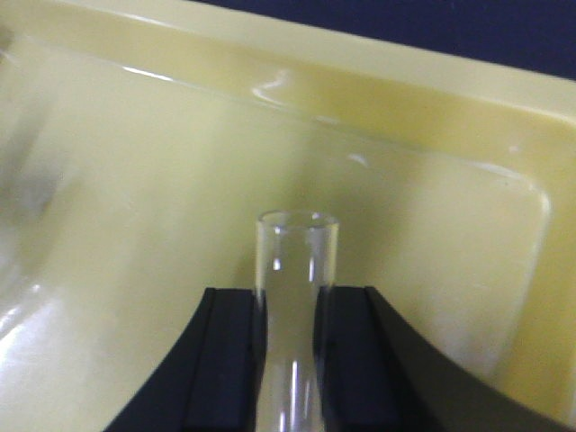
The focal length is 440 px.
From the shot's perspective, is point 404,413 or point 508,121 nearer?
point 404,413

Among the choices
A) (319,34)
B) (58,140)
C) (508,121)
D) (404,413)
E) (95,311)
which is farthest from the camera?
(58,140)

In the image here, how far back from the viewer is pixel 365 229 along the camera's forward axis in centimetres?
18.4

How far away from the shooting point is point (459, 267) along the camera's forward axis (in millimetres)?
172

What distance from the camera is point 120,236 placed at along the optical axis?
0.208m

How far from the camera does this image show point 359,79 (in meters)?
0.169

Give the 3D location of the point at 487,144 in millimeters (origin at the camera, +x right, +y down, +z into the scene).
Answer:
(73, -21, 163)

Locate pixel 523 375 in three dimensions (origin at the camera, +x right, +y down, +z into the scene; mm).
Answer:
(80, 59, 153)

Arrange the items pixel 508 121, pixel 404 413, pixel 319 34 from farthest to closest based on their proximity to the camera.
1. pixel 319 34
2. pixel 508 121
3. pixel 404 413

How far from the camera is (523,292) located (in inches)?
6.46

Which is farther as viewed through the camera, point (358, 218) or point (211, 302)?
point (358, 218)

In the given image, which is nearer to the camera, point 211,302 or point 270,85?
point 211,302

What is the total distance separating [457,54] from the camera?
19.3cm

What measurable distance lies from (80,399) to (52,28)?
183 mm

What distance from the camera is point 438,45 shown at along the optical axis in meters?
0.197

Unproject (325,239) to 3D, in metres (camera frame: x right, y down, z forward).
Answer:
(0.011, 0.011, 0.124)

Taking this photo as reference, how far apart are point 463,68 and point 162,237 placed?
14.2 cm

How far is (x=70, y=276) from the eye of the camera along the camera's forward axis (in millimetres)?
208

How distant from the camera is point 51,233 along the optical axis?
0.710 ft

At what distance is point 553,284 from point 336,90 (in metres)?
0.106

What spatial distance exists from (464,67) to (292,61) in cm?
6.3

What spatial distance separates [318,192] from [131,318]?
99 millimetres

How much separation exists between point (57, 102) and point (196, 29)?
0.097m
